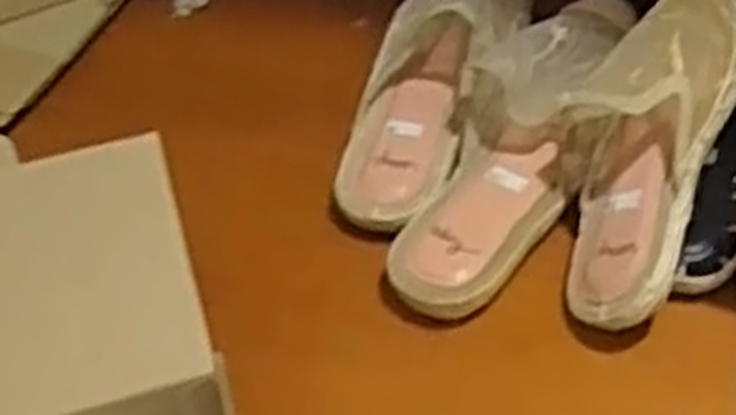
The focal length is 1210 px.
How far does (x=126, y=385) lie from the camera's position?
1.827 feet

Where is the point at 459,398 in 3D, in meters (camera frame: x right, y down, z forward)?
(0.050, 0.105, 0.662)

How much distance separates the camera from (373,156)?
2.456ft

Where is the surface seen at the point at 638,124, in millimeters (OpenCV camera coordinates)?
(161, -49, 710)

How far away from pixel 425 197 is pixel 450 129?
57 millimetres

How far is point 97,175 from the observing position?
0.618 metres

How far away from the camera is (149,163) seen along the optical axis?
2.044 ft

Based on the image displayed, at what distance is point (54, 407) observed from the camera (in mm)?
556

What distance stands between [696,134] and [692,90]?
0.025 meters

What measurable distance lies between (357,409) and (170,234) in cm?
14.4

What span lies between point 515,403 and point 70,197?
0.258 meters

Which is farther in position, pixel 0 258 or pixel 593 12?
pixel 593 12

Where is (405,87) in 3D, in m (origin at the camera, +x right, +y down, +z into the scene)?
(0.025, -0.079, 0.792)

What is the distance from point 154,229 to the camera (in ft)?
1.972

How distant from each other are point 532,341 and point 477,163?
0.396 ft

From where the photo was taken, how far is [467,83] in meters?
0.768

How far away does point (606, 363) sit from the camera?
2.184ft

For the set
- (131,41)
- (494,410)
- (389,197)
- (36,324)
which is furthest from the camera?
(131,41)

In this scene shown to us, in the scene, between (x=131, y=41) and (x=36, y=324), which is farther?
(x=131, y=41)

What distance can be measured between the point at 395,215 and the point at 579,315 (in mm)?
130

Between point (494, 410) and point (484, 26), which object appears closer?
point (494, 410)

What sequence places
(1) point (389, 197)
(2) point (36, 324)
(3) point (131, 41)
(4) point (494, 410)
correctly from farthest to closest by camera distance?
1. (3) point (131, 41)
2. (1) point (389, 197)
3. (4) point (494, 410)
4. (2) point (36, 324)

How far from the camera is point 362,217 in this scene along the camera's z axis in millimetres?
732
